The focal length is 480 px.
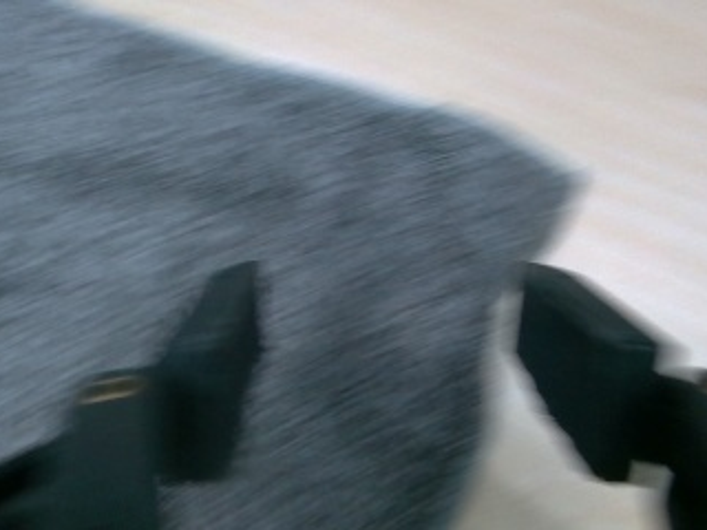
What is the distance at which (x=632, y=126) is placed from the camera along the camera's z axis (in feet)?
0.559

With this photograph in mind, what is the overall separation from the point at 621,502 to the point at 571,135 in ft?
0.382

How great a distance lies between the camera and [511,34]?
19.1 centimetres

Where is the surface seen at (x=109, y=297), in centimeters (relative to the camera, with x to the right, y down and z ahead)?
(-7.6, 1.0, 14.9)

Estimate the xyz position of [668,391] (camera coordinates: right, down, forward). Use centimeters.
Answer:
(4.4, 1.8, 6.7)

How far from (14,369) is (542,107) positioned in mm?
194

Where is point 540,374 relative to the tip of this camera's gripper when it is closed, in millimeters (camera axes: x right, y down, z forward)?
(26, 13, -26)

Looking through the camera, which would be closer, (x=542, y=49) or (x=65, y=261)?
(x=65, y=261)

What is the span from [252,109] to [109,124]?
0.178 ft

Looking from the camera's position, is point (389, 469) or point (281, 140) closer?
point (389, 469)

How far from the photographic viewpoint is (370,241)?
0.505ft

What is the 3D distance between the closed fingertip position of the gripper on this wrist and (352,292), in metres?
0.035

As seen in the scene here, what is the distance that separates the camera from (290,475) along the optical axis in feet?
0.412

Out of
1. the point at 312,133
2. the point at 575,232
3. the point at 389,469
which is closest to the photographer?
the point at 389,469

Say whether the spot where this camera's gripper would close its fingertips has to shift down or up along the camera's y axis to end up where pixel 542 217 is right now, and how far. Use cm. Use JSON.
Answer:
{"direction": "up", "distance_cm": 2.2}

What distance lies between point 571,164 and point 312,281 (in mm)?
97

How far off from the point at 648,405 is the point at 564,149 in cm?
12.0

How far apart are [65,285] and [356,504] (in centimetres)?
11.1

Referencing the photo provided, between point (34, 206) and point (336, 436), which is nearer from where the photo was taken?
point (336, 436)

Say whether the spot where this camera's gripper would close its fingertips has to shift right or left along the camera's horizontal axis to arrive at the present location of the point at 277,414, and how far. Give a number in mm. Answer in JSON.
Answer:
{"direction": "left", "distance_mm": 29}

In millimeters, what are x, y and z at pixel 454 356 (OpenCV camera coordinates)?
(29, 26, 138)

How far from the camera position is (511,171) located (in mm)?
164

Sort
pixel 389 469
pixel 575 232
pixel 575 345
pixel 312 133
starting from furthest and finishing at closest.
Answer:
1. pixel 312 133
2. pixel 575 232
3. pixel 389 469
4. pixel 575 345

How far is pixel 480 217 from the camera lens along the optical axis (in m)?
0.156

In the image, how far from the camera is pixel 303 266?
0.496ft

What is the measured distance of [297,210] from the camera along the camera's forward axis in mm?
160

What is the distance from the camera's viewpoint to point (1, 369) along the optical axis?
0.139 meters
